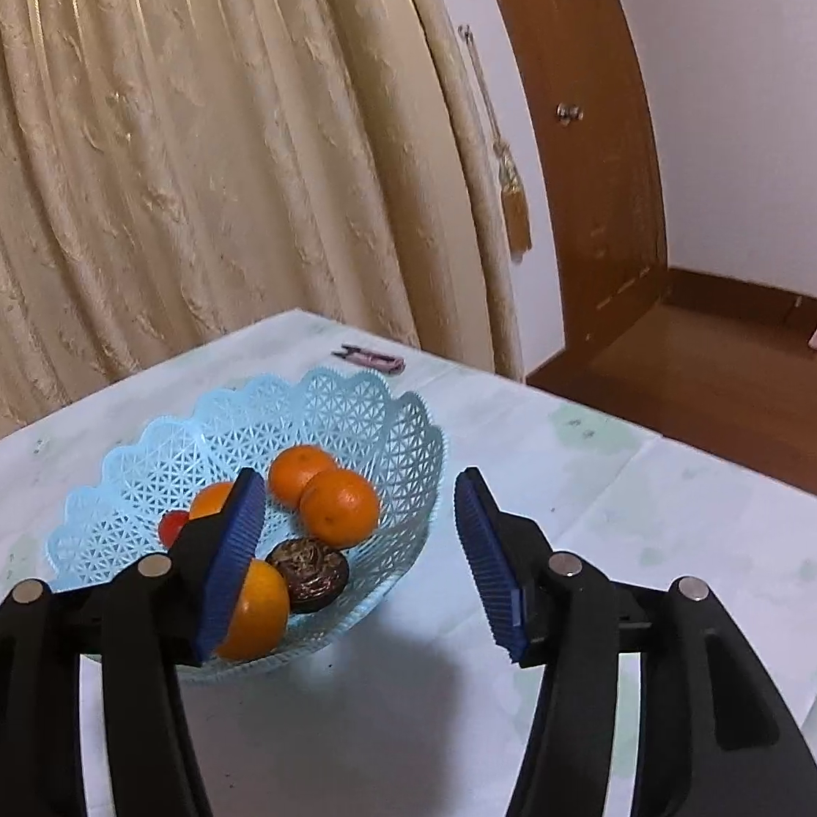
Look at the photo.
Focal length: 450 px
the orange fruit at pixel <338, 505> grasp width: 38 millimetres
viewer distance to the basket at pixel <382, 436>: 248 millimetres
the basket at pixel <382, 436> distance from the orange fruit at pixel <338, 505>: 57 millimetres
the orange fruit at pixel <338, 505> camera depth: 202 millimetres
